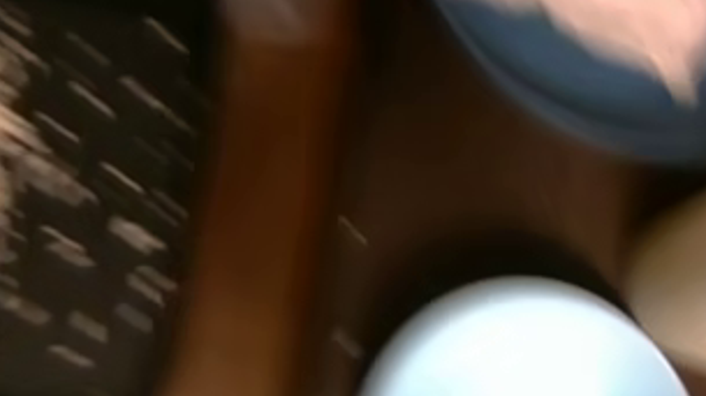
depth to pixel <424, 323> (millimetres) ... 300
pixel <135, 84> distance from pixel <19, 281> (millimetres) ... 89
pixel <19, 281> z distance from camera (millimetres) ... 279
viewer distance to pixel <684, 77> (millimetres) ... 331
